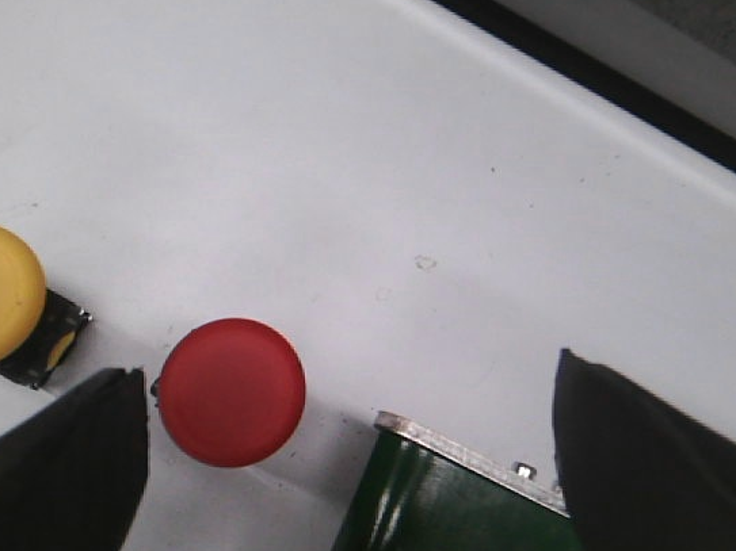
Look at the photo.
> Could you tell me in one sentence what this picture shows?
A close-up view from a gripper with two dark fingers over a whitish surface, where a round red object sits between a partly visible yellow and black object and a dark green item with a metallic rim.
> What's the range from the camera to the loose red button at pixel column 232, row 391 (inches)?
Approx. 6.9 in.
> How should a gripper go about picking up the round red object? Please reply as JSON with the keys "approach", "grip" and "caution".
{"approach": "Come down from above with the fingers open and centred over the red object", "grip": "Close gently on opposite sides of its round edge", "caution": "Avoid bumping the yellow and black object beside it or the green item nearby"}
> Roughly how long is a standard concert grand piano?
A concert grand piano is usually about 2.7 metres long.
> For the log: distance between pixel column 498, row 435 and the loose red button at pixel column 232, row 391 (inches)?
Approx. 5.1 in.
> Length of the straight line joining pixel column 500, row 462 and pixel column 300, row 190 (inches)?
Approx. 5.3 in.
